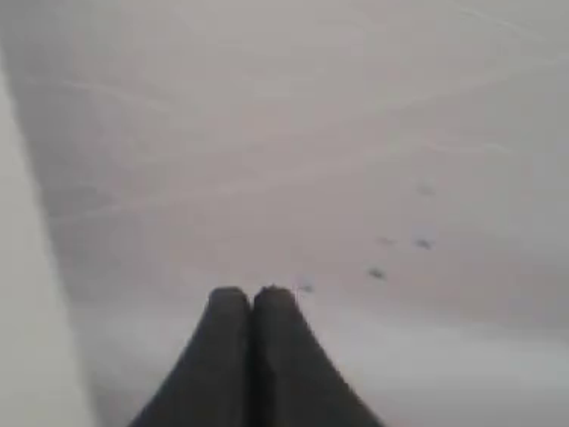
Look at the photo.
What's the distance from my viewpoint to point (341, 99)? Use a full sentence.
Along the camera's viewing axis, point (341, 99) is 77.0 cm out.
Depth to point (348, 364), please. Use a full sentence.
The range from the camera to point (348, 364) is 84.0 cm.
What's the depth of point (152, 288) in this frame? Use a full sentence.
In camera coordinates, point (152, 288) has a depth of 79.9 cm.
I'd like the distance from the camera to point (457, 170). Use a full sentence.
From the viewpoint of this photo, point (457, 170) is 80.0 cm away.
distance from camera to point (457, 302)? Use a full sentence.
Point (457, 302) appears at a camera distance of 83.5 cm.
What's the distance from my viewpoint to point (474, 406)? Use a full sentence.
Point (474, 406) appears at a camera distance of 86.5 cm.
At what distance from the camera does point (451, 309) appear? Use a full sentence.
From the viewpoint of this photo, point (451, 309) is 83.7 cm away.
